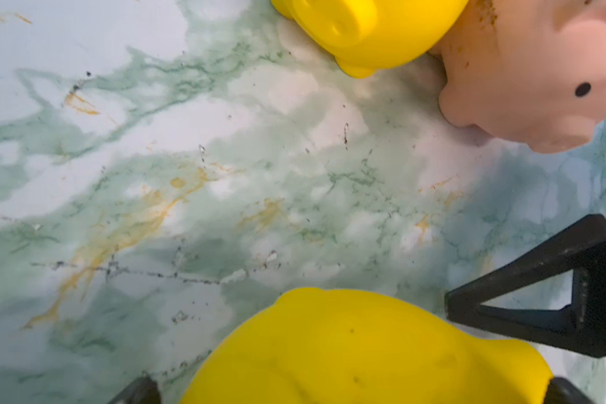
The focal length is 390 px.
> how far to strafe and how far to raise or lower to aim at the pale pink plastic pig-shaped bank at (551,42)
10 cm right, 6 cm up
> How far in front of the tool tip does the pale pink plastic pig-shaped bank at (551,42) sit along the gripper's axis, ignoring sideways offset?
roughly 13 cm
